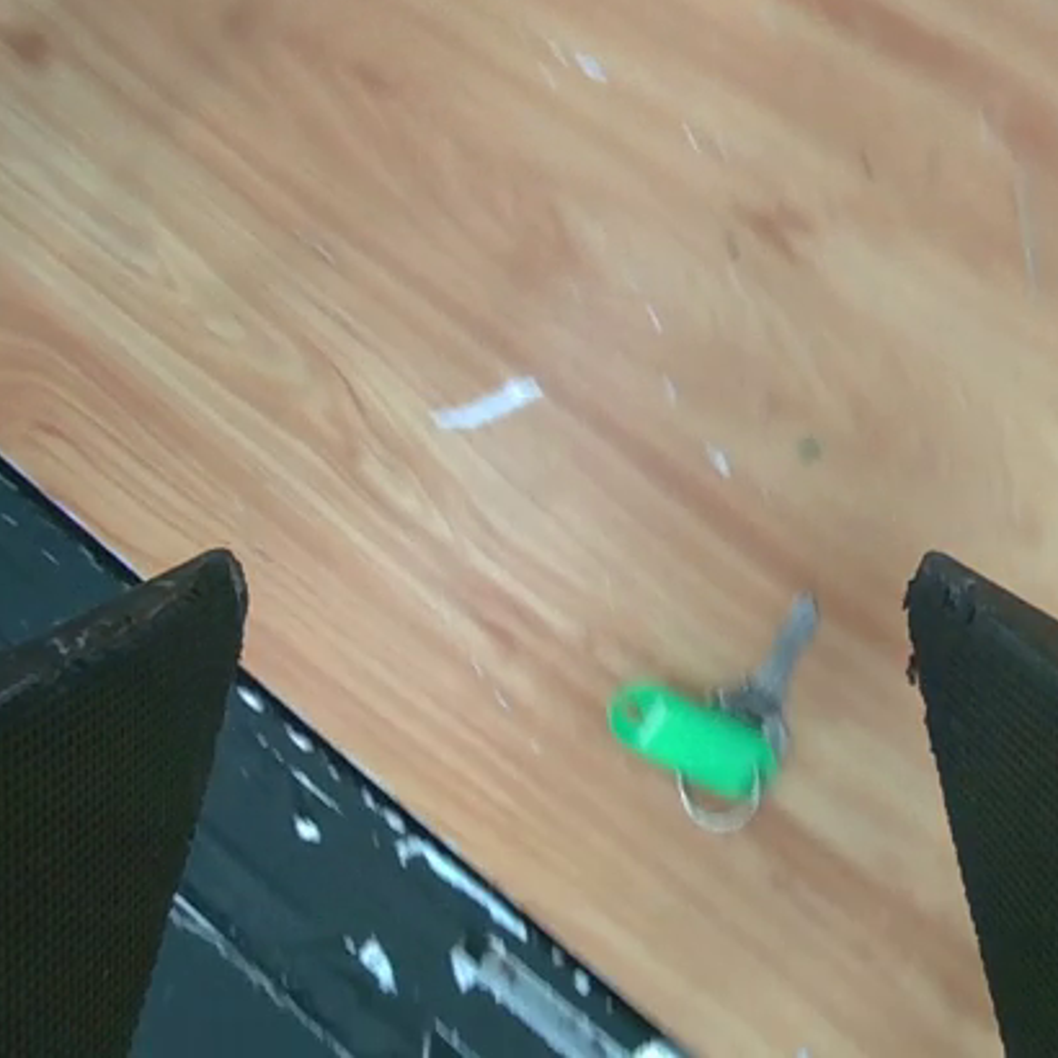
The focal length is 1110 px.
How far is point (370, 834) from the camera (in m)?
0.330
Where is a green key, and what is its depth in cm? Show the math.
Position in the image: (692, 736)
Edges: (613, 704), (768, 776)
Span in pixels = sqrt((768 - 613)**2 + (776 - 704)**2) = 171 px
Real span ~ 4.6 cm
Distance from the camera = focal length * real span / span in pixels = 1110 * 4.6 / 171 = 29.9 cm
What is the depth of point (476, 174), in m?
0.340
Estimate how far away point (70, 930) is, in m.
0.102
